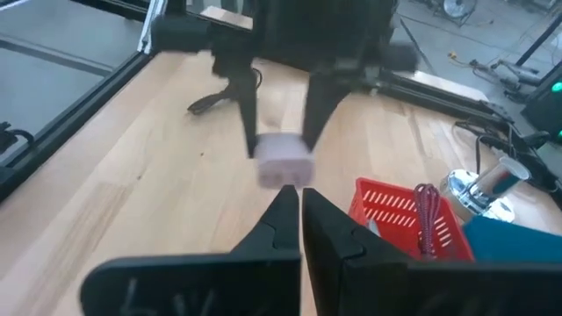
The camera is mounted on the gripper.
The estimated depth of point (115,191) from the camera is 28.7 cm.
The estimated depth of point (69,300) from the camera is 21.4 cm.
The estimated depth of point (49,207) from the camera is 26.0 cm.
